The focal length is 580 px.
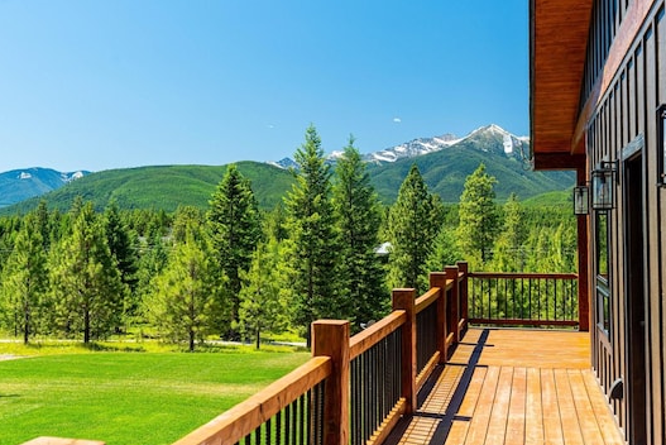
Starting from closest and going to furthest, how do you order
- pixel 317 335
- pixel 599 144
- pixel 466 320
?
pixel 317 335
pixel 599 144
pixel 466 320

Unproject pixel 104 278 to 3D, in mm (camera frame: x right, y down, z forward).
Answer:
(-14147, 3472, 36426)

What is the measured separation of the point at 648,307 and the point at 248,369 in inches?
798

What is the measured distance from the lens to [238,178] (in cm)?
3944

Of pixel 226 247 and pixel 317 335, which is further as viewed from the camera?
pixel 226 247

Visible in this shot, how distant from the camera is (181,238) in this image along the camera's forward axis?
196 feet

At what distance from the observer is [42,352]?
1395 inches

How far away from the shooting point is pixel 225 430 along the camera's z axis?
2.05m

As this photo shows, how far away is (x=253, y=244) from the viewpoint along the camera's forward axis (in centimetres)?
3979

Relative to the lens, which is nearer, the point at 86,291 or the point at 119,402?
the point at 119,402

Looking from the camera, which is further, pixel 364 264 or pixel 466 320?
pixel 364 264

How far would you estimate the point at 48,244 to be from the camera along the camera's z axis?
7089 cm

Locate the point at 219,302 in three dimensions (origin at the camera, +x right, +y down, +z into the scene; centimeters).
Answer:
(-669, 472, 3460)

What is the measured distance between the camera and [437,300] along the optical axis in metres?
7.35

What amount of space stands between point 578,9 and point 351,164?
3074 centimetres

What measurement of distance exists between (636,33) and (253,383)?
18.5 metres

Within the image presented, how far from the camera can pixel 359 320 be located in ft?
120

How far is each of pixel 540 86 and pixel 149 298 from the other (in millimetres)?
32939

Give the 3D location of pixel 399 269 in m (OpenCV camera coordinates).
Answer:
(4.32, 3.05, 37.66)

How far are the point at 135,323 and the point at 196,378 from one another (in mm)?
27259

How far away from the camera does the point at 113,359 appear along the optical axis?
2668 cm

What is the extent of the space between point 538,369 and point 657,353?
167 inches

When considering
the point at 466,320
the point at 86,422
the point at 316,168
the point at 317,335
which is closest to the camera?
the point at 317,335
